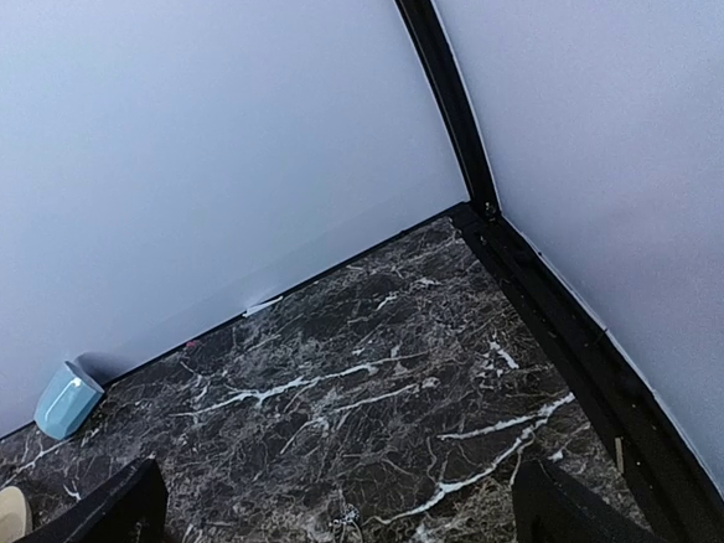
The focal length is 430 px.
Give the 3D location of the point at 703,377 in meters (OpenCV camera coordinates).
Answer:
(0.235, 0.071, 0.221)

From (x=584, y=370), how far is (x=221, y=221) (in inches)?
17.04

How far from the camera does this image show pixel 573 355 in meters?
0.340

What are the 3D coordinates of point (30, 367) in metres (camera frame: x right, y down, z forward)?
(-0.567, 0.166, 0.561)

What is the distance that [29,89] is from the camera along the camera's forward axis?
1.140 feet

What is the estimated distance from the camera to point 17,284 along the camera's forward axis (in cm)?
47.6

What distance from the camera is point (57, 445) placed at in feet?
1.732

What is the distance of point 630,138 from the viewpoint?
0.698ft

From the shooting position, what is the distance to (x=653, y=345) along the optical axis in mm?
281

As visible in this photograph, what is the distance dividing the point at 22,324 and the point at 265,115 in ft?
1.636

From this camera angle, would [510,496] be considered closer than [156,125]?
Yes

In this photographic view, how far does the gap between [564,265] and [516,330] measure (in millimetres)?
100

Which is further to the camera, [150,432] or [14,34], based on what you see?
[150,432]

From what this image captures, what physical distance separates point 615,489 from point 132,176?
56.5 cm

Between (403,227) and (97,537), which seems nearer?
(97,537)

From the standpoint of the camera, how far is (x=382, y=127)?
485 mm

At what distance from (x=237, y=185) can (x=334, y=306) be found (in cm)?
18.6

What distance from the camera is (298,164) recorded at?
488 mm

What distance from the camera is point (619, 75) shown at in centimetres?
19.1

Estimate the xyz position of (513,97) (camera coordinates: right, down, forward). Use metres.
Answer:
(0.138, -0.156, 0.344)

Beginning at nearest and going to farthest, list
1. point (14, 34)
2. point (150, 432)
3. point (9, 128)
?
1. point (14, 34)
2. point (9, 128)
3. point (150, 432)

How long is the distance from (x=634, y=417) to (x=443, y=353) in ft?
0.609

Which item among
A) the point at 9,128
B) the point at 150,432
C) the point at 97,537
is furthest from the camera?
the point at 150,432
